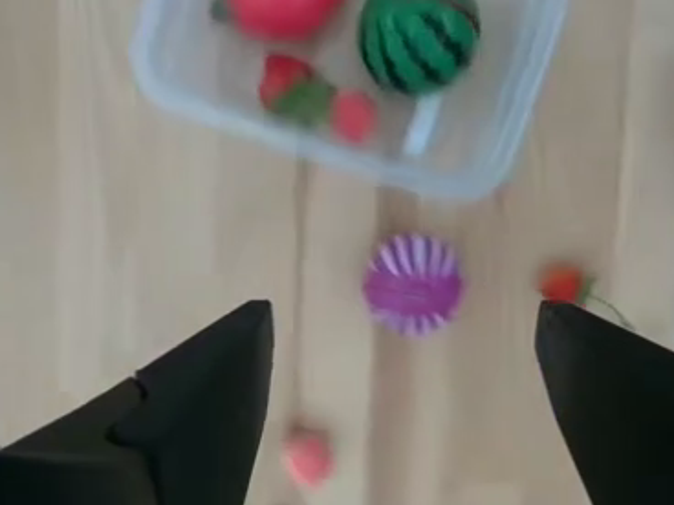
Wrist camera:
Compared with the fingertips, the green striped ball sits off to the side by 2.0cm to the right.
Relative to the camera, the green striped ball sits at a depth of 28.6cm.
